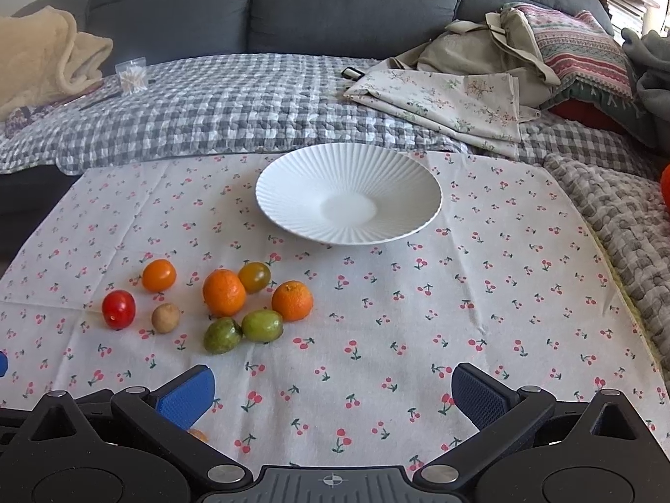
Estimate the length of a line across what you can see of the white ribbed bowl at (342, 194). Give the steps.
Actual size: about 21.3 cm
Edge pixels: (256, 194), (441, 194)
Size in pixels = 441 - 256 = 185 px
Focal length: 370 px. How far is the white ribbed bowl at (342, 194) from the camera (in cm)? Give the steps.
Distance from the camera = focal length * actual size / size in pixels = 370 * 21.3 / 185 = 42.6 cm
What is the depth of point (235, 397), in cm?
27.5
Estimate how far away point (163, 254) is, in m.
0.389
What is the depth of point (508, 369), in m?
0.289
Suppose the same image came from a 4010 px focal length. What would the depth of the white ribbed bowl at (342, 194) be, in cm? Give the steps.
Distance from the camera = focal length * actual size / size in pixels = 4010 * 21.3 / 185 = 461.7 cm
